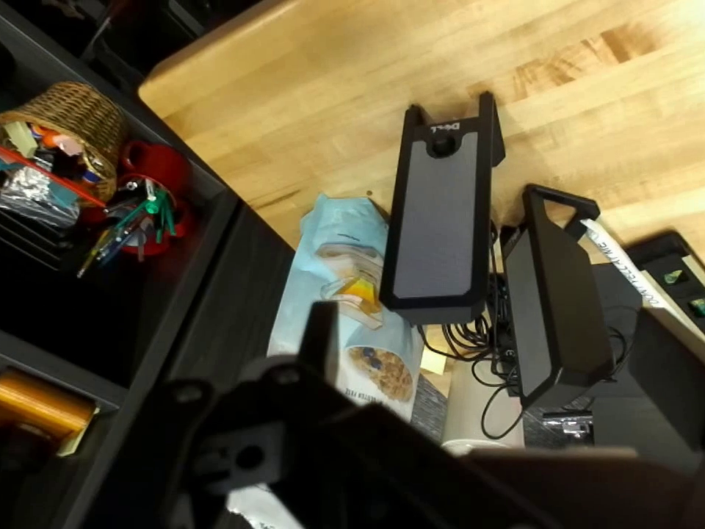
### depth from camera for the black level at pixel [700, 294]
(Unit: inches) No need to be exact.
19 in

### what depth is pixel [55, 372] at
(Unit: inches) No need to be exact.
28 in

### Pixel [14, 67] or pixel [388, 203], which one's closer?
Pixel [388, 203]

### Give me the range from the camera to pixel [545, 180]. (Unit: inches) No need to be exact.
17 in

